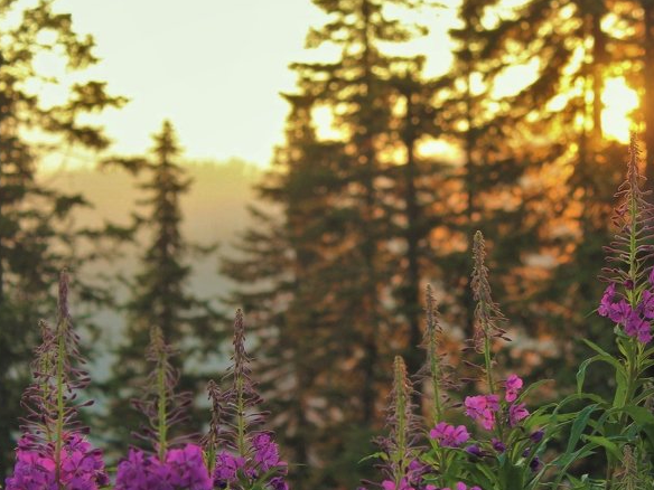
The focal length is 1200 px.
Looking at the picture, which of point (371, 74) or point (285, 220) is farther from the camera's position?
point (285, 220)

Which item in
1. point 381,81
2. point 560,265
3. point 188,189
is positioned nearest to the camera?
point 560,265

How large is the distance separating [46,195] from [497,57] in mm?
11097

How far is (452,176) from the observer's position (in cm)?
3254

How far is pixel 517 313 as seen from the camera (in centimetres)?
2751

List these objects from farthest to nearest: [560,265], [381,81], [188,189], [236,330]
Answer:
[188,189] → [381,81] → [560,265] → [236,330]

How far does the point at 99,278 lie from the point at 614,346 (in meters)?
13.1

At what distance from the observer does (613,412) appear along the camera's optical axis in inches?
185

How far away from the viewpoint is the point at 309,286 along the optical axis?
35423mm

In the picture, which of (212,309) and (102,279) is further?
(212,309)

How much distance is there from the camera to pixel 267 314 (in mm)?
39740

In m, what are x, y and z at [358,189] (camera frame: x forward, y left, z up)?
(34.47, -0.92, 1.58)

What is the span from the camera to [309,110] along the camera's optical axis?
35708mm

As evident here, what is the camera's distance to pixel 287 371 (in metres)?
37.4

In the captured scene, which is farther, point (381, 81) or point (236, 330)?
point (381, 81)

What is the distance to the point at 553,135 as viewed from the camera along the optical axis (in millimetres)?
28108

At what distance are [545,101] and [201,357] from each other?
46.8 ft

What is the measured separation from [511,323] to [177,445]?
24.4 meters

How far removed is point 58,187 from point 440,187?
36.6ft

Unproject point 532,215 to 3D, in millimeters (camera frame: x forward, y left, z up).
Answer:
(28240, -4864, 703)

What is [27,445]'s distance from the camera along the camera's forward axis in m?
4.62

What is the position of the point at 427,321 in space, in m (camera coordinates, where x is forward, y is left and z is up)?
(4.51, -0.38, -0.29)

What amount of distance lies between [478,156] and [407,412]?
29.1m
